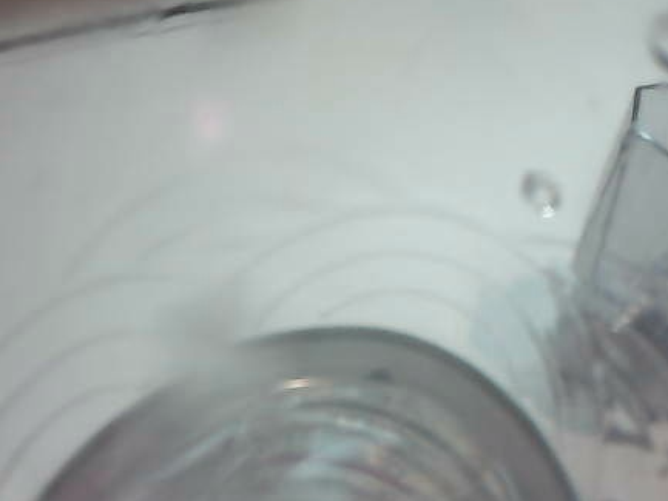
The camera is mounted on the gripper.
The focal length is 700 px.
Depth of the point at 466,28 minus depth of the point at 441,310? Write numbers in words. Two hundred nineteen millimetres
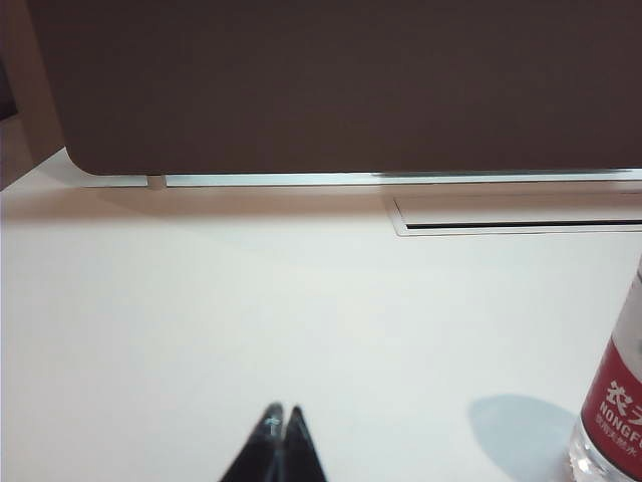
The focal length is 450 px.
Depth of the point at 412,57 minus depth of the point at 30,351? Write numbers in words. One hundred ninety-seven millimetres
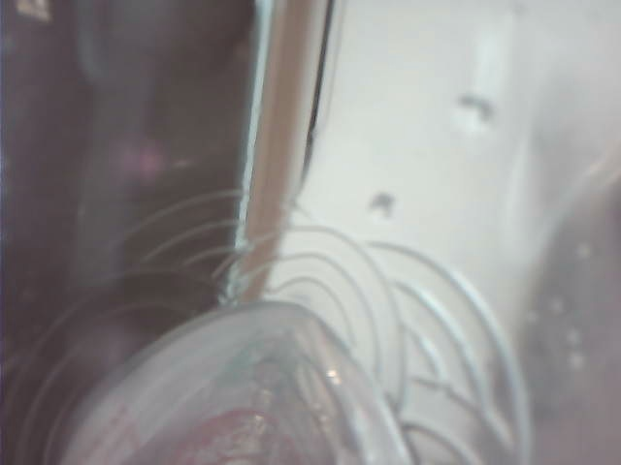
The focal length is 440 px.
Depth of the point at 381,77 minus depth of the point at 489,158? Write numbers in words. Seventy-six millimetres
